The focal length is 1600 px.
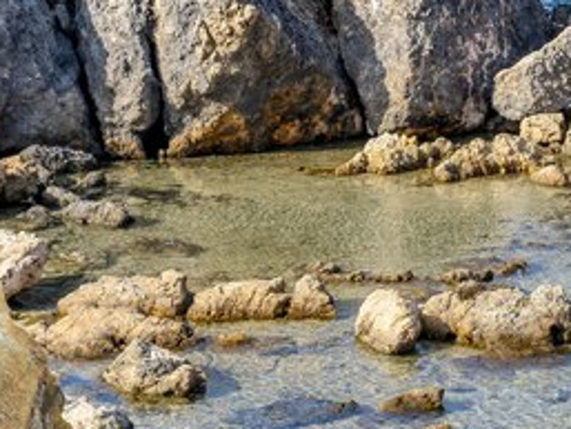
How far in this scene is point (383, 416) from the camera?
1967cm

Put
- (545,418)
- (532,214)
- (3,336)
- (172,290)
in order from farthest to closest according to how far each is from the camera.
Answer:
(532,214), (172,290), (545,418), (3,336)

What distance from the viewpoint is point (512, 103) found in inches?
1302

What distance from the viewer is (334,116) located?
33410mm

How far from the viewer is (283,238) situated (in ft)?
89.5

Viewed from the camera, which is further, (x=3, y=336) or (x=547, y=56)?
(x=547, y=56)

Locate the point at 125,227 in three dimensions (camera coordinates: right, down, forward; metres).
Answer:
(-2.77, 0.24, 28.07)

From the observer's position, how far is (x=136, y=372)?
812 inches

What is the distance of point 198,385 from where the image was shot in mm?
20709

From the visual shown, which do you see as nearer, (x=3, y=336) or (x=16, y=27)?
(x=3, y=336)

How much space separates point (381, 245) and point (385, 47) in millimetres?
7404

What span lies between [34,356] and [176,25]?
17608 mm

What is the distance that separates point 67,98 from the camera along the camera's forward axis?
32.2m

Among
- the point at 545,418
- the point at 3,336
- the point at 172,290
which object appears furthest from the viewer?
the point at 172,290

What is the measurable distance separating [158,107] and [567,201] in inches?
340

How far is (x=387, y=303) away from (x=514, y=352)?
1872 mm

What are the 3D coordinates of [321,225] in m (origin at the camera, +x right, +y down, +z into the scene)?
(0.62, 0.19, 27.96)

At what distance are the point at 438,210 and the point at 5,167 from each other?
26.2ft

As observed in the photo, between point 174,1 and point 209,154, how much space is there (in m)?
3.16

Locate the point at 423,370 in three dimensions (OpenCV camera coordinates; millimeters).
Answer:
(1834, 2073, 21245)

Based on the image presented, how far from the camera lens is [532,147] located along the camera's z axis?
104 ft

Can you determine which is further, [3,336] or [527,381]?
[527,381]

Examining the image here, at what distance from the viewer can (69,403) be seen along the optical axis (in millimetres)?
19273
